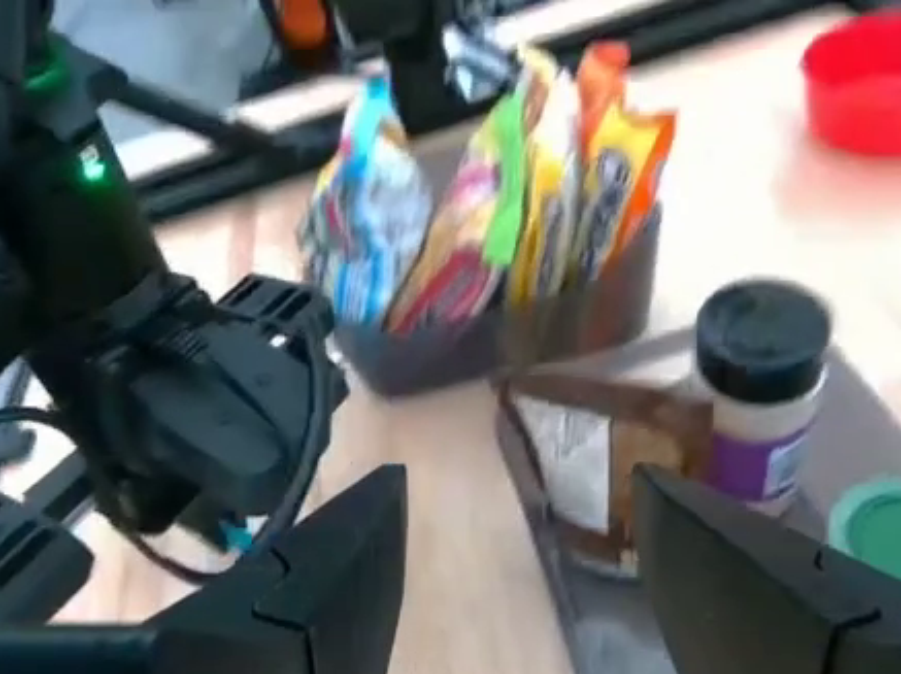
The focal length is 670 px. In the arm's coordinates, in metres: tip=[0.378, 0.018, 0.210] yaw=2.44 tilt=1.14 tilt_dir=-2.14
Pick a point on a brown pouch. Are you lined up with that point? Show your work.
Brown pouch: at (598, 473)
Going straight down, the gripper lands: below the picture
Gap right in the picture ≈ 0.011 m
Gap up in the picture ≈ 0.084 m
Picture right, in the arm's axes = (cos(yaw), sin(yaw)) = (cos(2.44), sin(2.44)) = (-0.764, 0.645)
Picture up, in the arm's axes = (-sin(yaw), cos(yaw)) = (-0.645, -0.764)
Move = gap right * picture right + gap up * picture up = 0.011 * (-0.764, 0.645) + 0.084 * (-0.645, -0.764) = (-0.063, -0.057) m
New position = tip + move = (0.378, 0.018) + (-0.063, -0.057) = (0.315, -0.039) m
Distance to move = sqrt((-0.063)^2 + (-0.057)^2) = 0.085 m
Lined up (within 0.02 m)? 0.085 >= 0.02, so no
